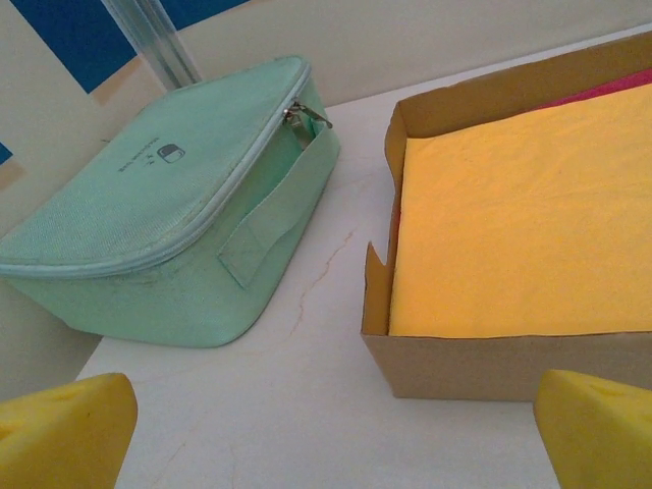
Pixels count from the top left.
Does the yellow cloth @ (526,229) lie on the left-hand or right-hand side of the gripper? Answer in a sentence.
=> With the gripper as reference, the yellow cloth @ (526,229) sits to the right.
Which way, and how far, should the hand shift sideways to be centered on the soft mint-green zip bag @ (166,245)? No need to be exact. Answer in a sentence.
=> The left/right displacement of the soft mint-green zip bag @ (166,245) relative to the tool tip is 9 cm to the left.
Q: how far are the fingertips from the cardboard box @ (501,369)? No need to be exact. Answer in a sentence.
=> Measured at the fingertips, my distance to the cardboard box @ (501,369) is 10 cm.
how far forward along the tool axis is the yellow cloth @ (526,229) relative to the finger tips
No need to be exact. Answer in a sentence.
=> The approach-axis offset between the TCP and the yellow cloth @ (526,229) is 13 cm.
